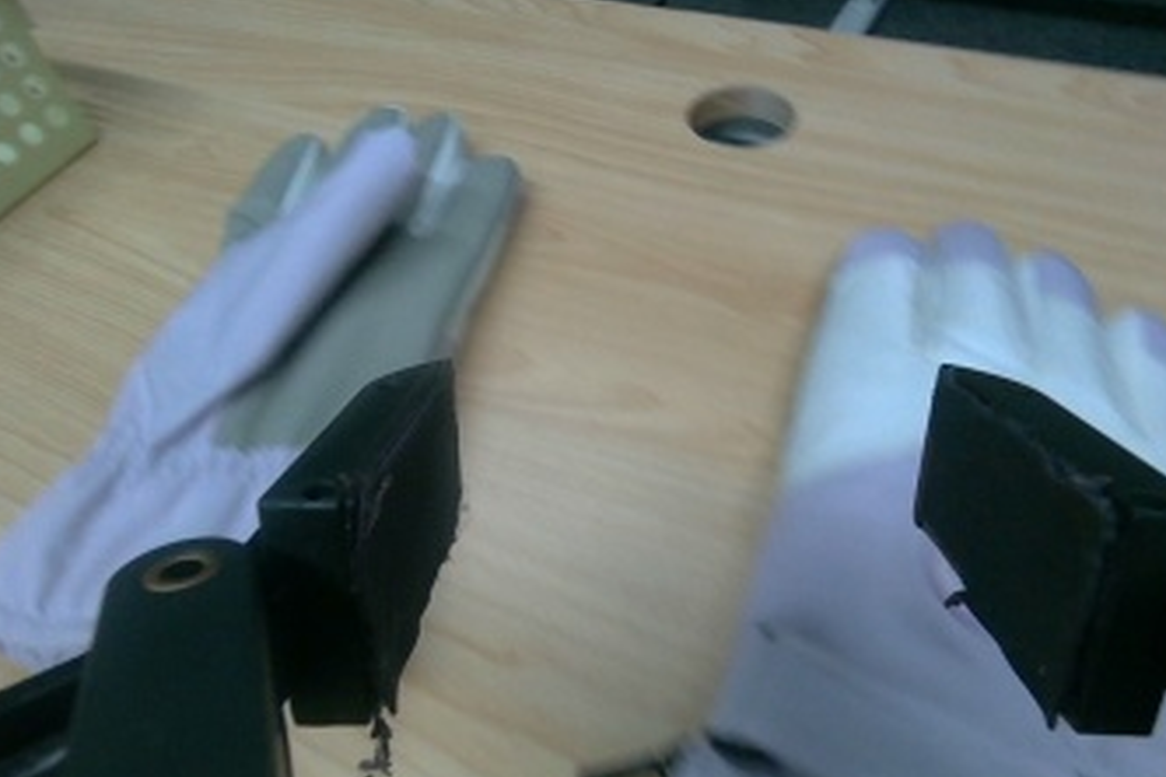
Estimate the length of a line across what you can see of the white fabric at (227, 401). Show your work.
Physical span ~ 18.3 cm
Edge pixels: (21, 661), (416, 165)
Span in the image = sqrt((416 - 21)**2 + (661 - 165)**2) = 634 px
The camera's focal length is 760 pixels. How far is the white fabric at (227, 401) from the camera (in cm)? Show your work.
Distance from the camera = focal length * physical span / span in the image = 760 * 18.3 / 634 = 21.9 cm
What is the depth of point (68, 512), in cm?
21.6
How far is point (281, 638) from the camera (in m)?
0.069
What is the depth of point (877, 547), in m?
0.181
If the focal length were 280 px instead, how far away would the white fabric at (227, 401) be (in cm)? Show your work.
Distance from the camera = focal length * physical span / span in the image = 280 * 18.3 / 634 = 8.1 cm
